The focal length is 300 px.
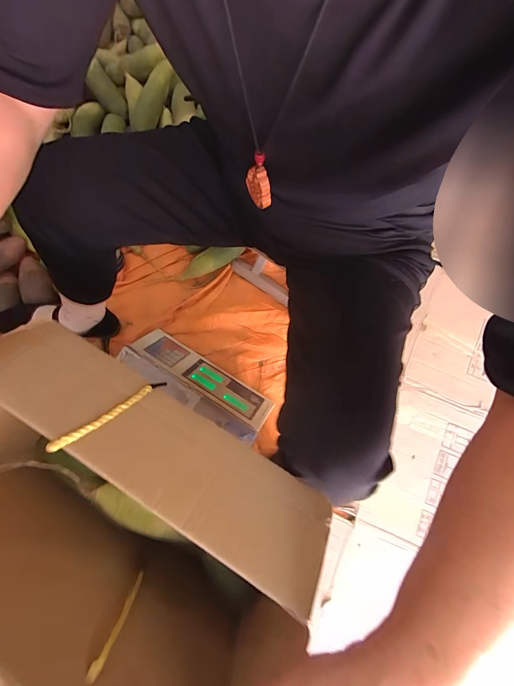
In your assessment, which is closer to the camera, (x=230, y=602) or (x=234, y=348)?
(x=230, y=602)

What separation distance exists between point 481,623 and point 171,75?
107.7 centimetres

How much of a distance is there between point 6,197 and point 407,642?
17.41 inches

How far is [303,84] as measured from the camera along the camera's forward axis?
7.35 inches

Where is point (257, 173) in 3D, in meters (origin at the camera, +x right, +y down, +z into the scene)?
(0.000, -0.153, 0.275)

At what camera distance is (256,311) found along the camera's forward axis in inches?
29.02

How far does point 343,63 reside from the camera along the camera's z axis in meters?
0.17

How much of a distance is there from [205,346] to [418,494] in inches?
22.65

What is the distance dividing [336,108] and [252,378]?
582 millimetres

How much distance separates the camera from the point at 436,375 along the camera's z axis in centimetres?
71.5

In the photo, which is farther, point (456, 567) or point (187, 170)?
point (187, 170)

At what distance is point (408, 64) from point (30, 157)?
0.33m

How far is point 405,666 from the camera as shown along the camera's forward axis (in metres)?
0.15

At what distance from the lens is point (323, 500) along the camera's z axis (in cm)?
27.0

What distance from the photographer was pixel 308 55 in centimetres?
17.2

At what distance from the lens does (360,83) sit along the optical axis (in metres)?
0.17

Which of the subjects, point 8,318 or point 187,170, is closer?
point 187,170

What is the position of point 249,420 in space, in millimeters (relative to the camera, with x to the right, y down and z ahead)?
(-16, 158, 624)

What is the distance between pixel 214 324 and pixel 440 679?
26.06 inches

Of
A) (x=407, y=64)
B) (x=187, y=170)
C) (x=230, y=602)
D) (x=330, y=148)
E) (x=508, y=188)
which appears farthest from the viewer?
(x=508, y=188)

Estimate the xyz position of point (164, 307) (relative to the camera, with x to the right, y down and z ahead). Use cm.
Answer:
(-23.3, -9.0, 76.4)

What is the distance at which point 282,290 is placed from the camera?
0.75m

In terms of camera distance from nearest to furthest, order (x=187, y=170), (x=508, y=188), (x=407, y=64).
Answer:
(x=407, y=64) < (x=187, y=170) < (x=508, y=188)
